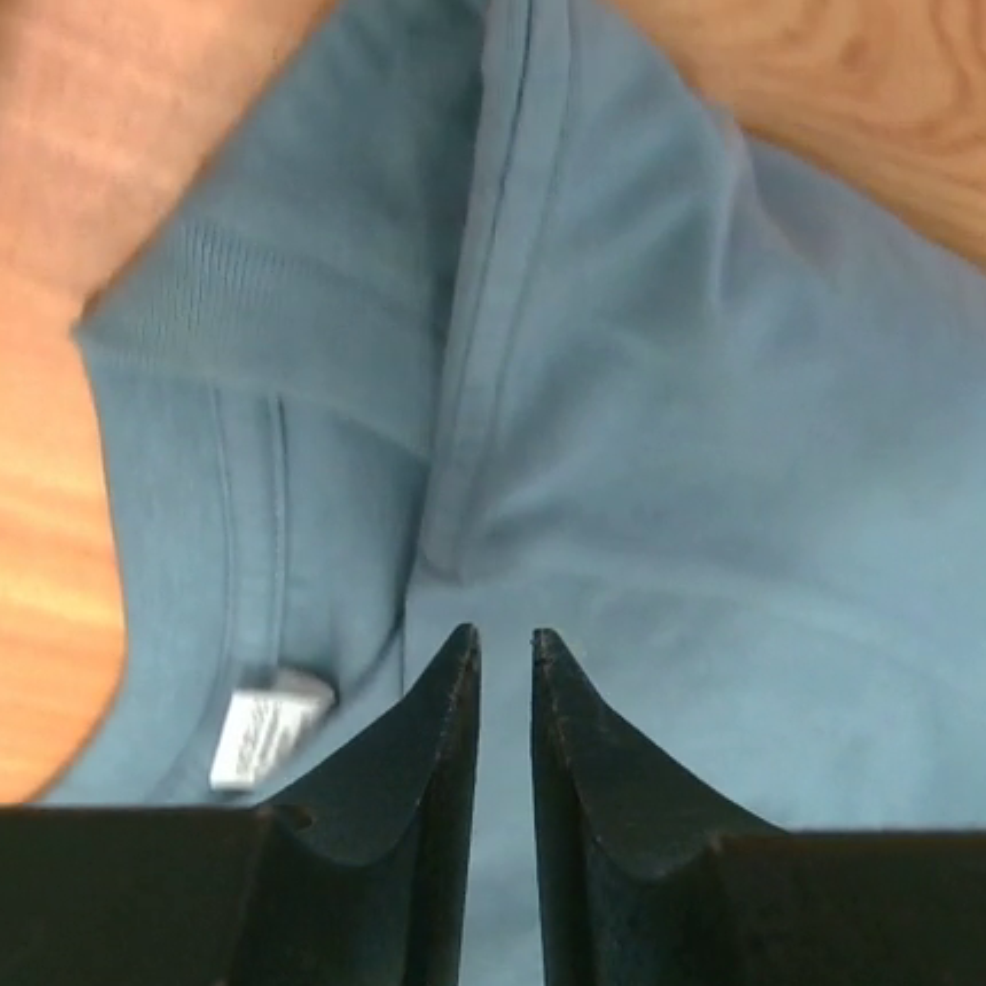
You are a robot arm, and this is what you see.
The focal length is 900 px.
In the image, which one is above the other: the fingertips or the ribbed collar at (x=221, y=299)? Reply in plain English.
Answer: In the image, the ribbed collar at (x=221, y=299) is above the fingertips.
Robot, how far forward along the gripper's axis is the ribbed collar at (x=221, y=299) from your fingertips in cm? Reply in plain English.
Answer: Projected onto the approach axis, the distance from the fingertips to the ribbed collar at (x=221, y=299) comes to 3.0 cm.
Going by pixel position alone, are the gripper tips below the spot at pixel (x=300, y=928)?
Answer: No.
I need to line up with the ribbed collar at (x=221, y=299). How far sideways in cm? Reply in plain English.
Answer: The left/right displacement of the ribbed collar at (x=221, y=299) relative to the tool tip is 4.2 cm left.
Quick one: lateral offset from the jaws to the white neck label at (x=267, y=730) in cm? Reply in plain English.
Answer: The left/right gap between the gripper fingers and the white neck label at (x=267, y=730) measures 4.7 cm left.
